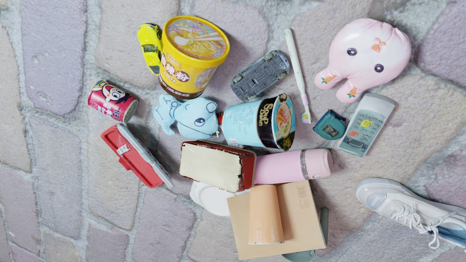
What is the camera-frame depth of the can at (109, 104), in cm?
75.5
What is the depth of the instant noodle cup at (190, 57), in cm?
61.3
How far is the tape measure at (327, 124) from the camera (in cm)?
65.3
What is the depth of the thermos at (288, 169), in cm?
72.8
